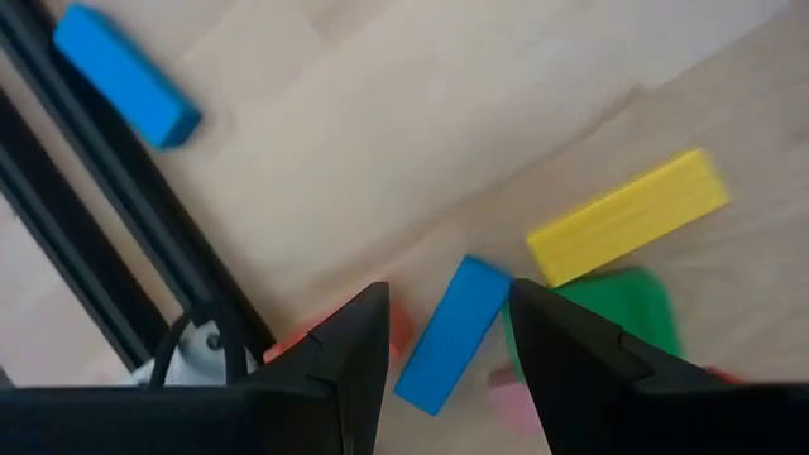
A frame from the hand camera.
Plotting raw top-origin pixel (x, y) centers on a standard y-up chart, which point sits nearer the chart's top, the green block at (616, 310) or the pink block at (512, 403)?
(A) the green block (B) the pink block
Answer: (B)
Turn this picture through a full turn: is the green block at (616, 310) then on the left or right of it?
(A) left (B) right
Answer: (B)
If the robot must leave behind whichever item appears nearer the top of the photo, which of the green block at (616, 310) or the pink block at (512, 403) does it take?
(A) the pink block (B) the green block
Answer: (A)
